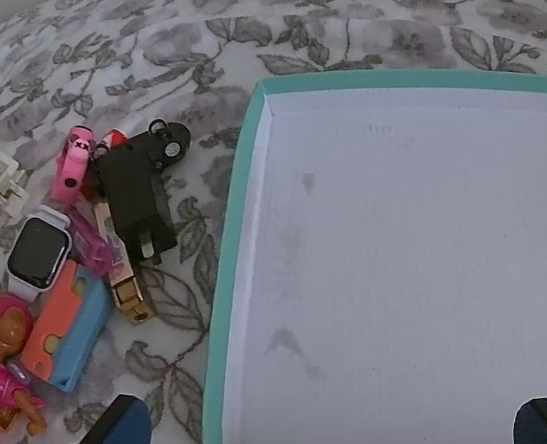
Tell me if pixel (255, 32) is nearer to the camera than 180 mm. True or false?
false
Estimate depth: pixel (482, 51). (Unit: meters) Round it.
0.29 m
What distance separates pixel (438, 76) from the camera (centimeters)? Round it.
25 cm
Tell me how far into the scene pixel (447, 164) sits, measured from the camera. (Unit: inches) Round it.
10 in
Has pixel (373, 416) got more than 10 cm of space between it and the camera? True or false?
true
